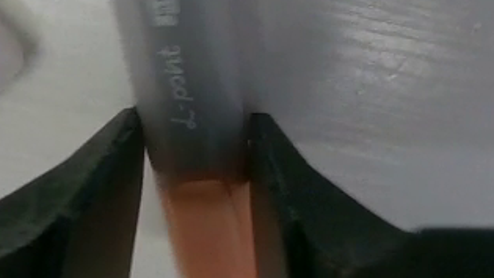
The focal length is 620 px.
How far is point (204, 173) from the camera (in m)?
0.139
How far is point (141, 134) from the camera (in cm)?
14.0
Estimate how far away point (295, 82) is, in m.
0.142
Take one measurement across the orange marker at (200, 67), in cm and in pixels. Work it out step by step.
Real size: about 2.3 cm
Endpoints: (133, 82), (237, 59)
Size in the image = sqrt((237 - 133)^2 + (82 - 59)^2) = 107 px
